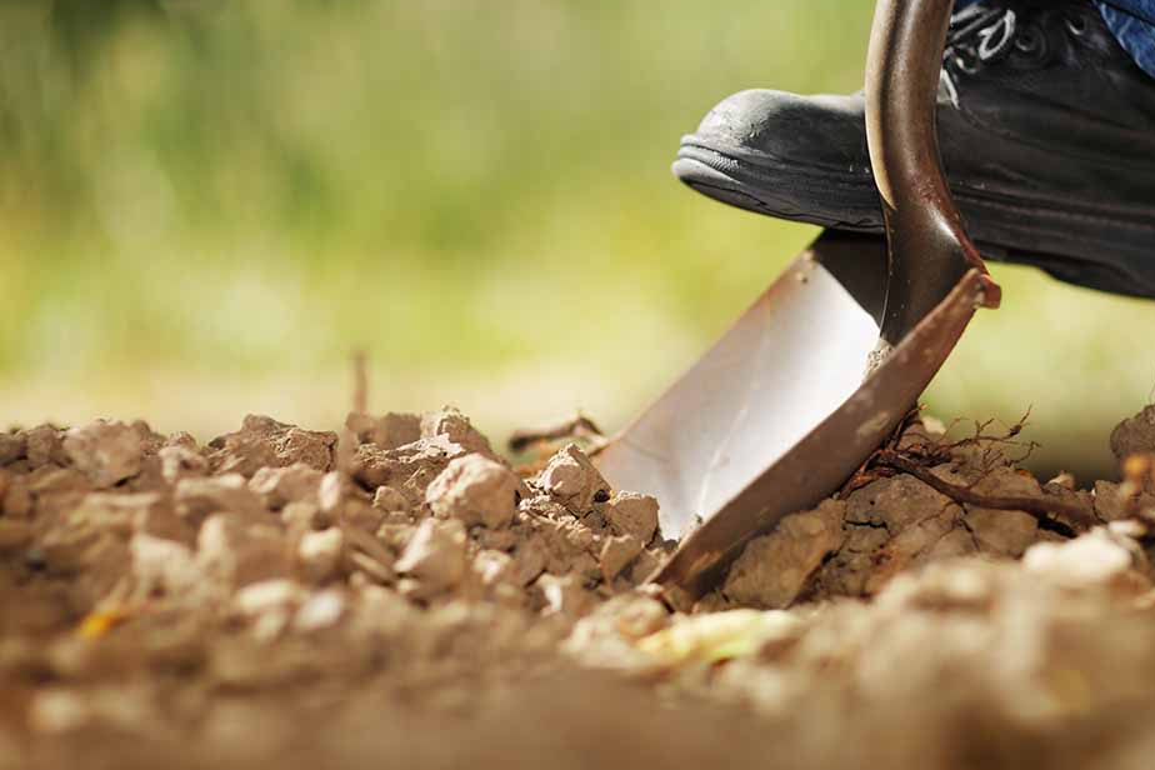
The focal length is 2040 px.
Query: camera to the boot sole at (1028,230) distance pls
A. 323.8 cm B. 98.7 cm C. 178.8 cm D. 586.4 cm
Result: B.
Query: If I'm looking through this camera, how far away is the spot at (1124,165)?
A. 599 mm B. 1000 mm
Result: B.
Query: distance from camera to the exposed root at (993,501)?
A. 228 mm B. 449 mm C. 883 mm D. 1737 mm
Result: C.
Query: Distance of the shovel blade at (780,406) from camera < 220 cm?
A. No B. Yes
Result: B.
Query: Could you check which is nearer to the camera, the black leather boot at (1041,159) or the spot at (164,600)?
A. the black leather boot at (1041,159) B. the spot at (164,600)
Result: B.
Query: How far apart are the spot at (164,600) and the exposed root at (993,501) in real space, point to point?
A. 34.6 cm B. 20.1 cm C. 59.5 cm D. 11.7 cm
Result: A.
